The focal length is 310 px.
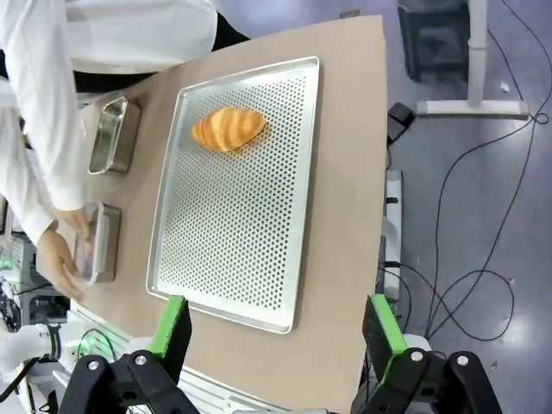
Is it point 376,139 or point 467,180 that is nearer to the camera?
point 376,139

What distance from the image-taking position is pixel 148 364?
0.276 feet

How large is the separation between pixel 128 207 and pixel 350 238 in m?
0.488

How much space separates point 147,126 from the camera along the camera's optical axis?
643 mm

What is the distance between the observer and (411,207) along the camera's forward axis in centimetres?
117.8

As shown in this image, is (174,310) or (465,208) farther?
(465,208)

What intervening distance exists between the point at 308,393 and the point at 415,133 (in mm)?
1141

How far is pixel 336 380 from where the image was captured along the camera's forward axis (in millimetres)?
362

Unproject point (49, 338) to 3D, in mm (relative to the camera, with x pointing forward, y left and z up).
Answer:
(774, 759, -413)

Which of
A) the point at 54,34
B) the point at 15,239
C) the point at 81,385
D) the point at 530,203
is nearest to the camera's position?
the point at 81,385

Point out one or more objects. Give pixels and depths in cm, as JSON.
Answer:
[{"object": "tray", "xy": [234, 234], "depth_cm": 47.5}, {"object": "container", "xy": [99, 246], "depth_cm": 57.7}, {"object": "bread", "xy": [226, 128], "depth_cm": 46.1}]

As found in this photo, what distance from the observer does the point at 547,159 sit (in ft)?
2.959

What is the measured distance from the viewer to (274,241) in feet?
1.435

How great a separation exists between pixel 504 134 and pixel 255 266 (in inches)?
45.81

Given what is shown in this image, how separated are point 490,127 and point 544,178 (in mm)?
309

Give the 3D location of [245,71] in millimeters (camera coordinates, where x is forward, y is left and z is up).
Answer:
(522, 62, 256)

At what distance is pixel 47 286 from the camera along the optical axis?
165.1cm

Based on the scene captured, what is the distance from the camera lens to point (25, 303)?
149.3 centimetres
